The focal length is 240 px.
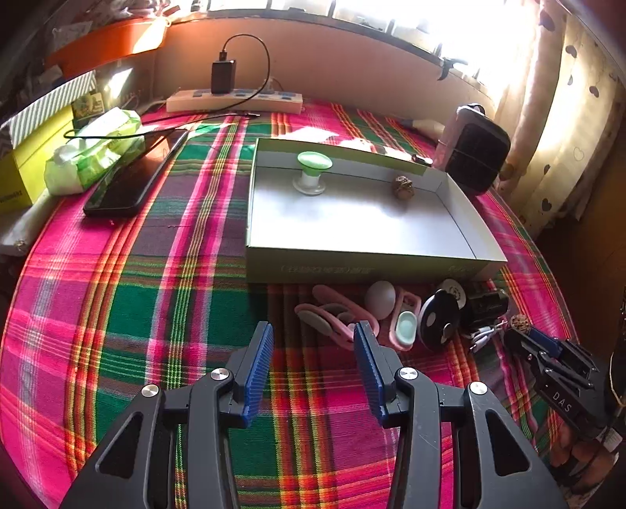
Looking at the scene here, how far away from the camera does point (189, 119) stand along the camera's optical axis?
303mm

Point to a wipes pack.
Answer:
(94, 151)

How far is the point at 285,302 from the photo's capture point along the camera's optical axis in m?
0.154

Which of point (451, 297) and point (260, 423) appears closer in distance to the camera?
point (260, 423)

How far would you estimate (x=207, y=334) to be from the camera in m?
0.130

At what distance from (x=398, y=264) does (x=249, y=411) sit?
0.128 meters

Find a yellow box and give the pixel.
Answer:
(24, 172)

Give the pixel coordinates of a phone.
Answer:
[133, 180]

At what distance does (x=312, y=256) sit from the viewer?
139mm

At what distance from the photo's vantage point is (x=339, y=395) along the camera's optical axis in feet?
0.410

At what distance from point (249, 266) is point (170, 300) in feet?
0.195

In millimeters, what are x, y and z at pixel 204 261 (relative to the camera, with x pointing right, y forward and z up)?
(-77, 158, 3)

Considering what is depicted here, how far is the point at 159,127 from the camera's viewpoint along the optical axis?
0.894ft

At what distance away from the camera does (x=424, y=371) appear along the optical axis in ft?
0.467

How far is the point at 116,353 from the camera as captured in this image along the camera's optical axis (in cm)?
10.5

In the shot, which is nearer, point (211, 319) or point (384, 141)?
point (211, 319)

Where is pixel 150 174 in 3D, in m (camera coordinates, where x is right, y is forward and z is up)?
(-0.165, 0.191, 0.093)

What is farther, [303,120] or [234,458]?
[303,120]

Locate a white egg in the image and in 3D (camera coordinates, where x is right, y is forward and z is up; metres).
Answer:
[380, 300], at (0.043, 0.148, -0.021)

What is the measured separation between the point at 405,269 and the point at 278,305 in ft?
0.298

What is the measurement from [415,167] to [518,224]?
0.976 ft
